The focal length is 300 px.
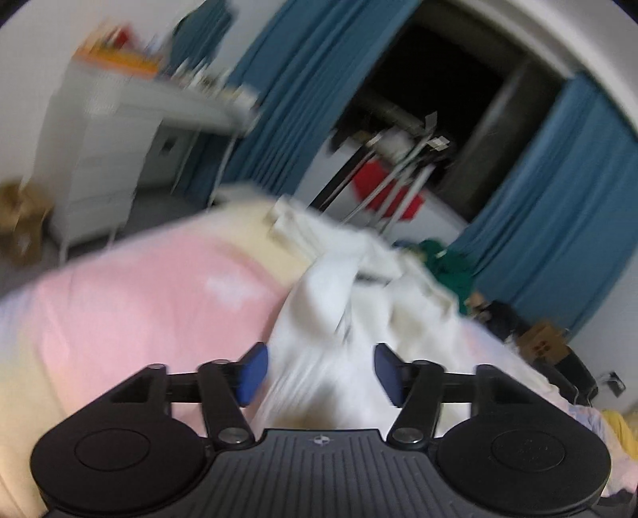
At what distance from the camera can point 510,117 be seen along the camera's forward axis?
1.569 m

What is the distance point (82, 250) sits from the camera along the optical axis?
1069 millimetres

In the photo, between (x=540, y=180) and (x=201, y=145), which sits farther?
(x=201, y=145)

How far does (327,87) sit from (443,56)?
93.6cm

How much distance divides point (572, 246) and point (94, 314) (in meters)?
2.326

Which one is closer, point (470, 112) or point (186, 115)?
point (186, 115)

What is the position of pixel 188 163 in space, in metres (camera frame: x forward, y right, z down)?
(1.955, -0.968, -0.848)

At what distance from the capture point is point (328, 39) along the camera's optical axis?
1.540m

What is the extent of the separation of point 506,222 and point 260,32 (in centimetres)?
216.8

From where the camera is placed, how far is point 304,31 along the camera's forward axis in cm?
155.4

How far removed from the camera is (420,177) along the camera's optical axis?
1.266 m

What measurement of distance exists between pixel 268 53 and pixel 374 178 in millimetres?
1267

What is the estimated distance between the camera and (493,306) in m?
1.569

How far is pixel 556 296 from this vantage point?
162.4cm

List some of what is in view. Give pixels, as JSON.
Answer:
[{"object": "cardboard box", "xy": [20, 223]}, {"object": "red garment", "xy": [383, 195]}]

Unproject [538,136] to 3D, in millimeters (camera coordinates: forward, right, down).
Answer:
(1367, 1393, -902)

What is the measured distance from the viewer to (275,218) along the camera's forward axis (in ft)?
2.075
